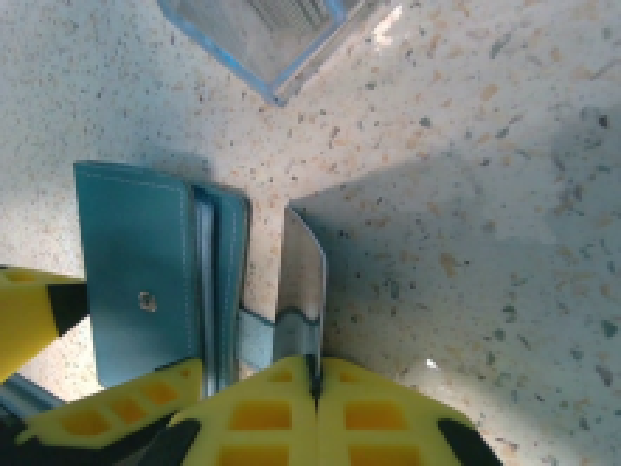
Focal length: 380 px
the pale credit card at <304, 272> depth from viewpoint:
11.1 centimetres
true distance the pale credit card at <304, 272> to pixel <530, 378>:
6.2 centimetres
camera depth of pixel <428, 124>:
9.1 centimetres
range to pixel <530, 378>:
8.6 centimetres
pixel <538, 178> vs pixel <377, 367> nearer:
Pixel <538, 178>
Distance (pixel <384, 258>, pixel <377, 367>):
3.3 centimetres
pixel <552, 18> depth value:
7.3 centimetres
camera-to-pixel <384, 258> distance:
10.4 centimetres
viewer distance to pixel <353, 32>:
9.8 centimetres
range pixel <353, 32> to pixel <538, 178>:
5.8 centimetres
